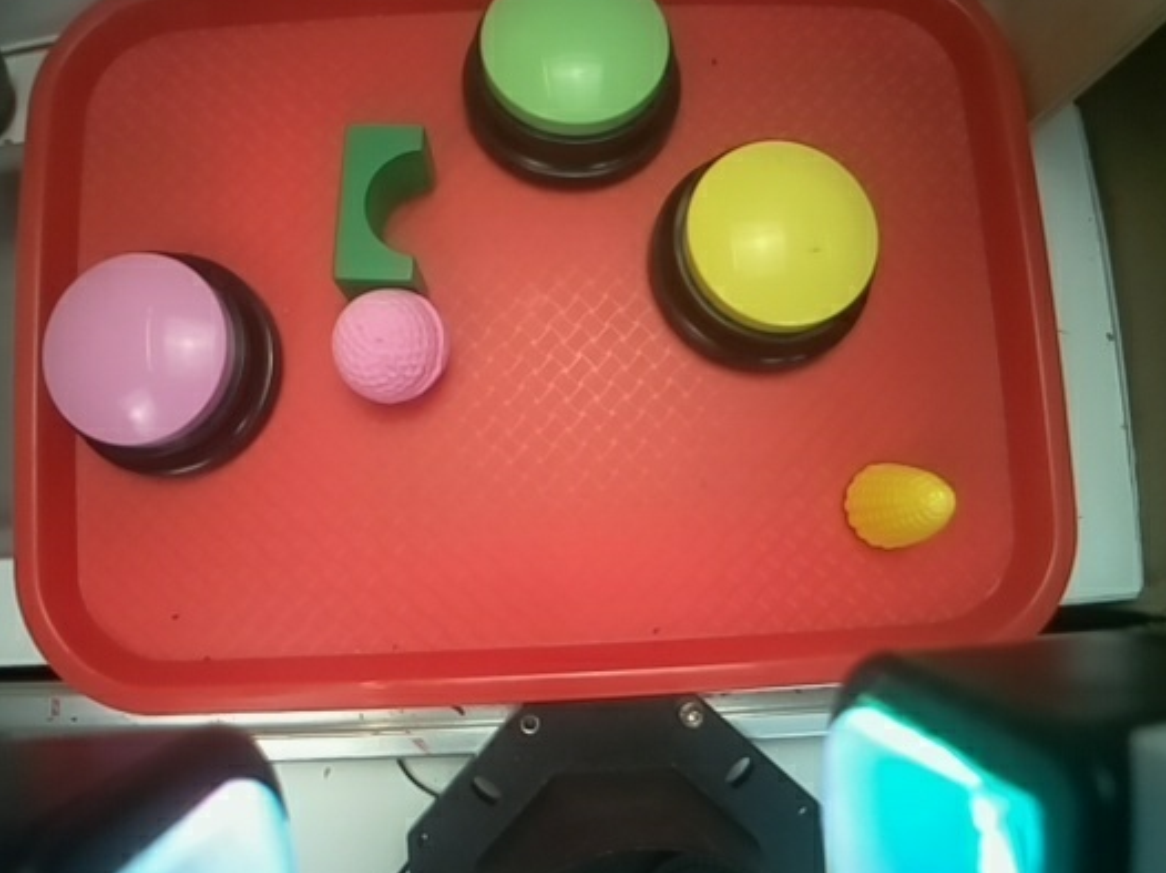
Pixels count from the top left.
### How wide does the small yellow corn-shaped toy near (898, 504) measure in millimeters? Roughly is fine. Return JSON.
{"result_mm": 41}

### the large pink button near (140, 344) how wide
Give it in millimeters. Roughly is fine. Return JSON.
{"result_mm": 70}

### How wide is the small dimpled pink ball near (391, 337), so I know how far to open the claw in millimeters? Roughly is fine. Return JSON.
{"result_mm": 40}

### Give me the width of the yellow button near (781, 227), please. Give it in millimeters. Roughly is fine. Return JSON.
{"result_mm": 71}

